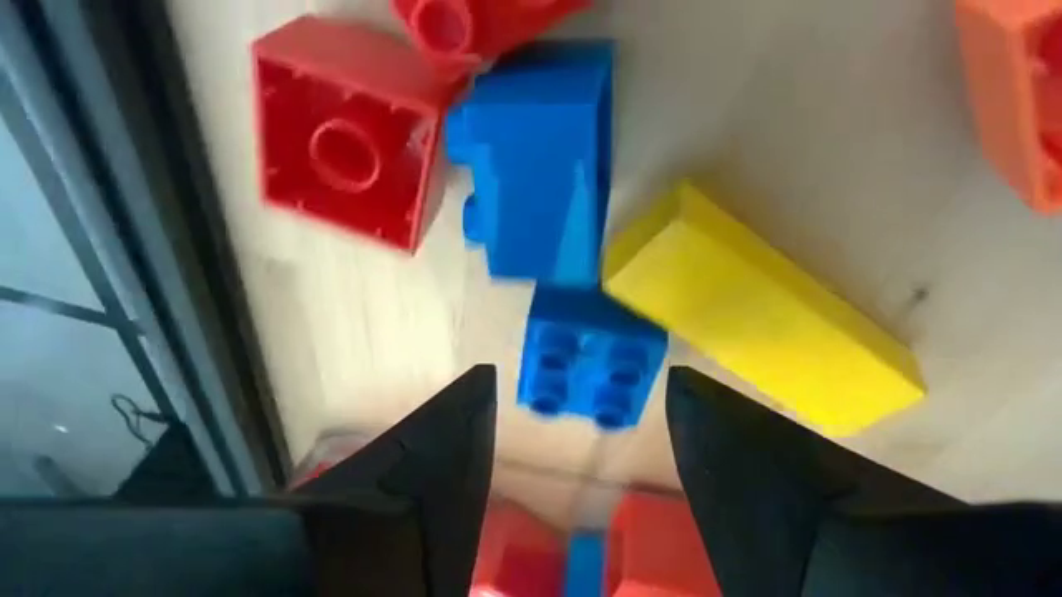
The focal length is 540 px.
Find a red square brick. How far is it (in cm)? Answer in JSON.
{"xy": [347, 150], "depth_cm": 9.8}
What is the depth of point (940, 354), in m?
0.127
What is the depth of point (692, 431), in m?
0.093
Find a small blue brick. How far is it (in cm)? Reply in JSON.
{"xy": [591, 355], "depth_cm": 11.5}
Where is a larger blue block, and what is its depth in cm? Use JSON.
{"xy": [538, 158], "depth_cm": 7.5}
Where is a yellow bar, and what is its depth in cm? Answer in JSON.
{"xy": [755, 307], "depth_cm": 10.8}
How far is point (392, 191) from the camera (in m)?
0.102
